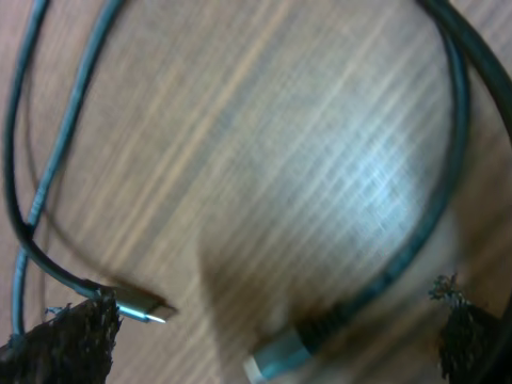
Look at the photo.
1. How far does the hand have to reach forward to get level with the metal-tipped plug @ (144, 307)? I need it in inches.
1.4 in
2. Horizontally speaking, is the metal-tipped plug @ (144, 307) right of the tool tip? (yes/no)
no
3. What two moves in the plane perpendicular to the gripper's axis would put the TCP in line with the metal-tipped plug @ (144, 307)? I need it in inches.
left 2.3 in, down 1.2 in
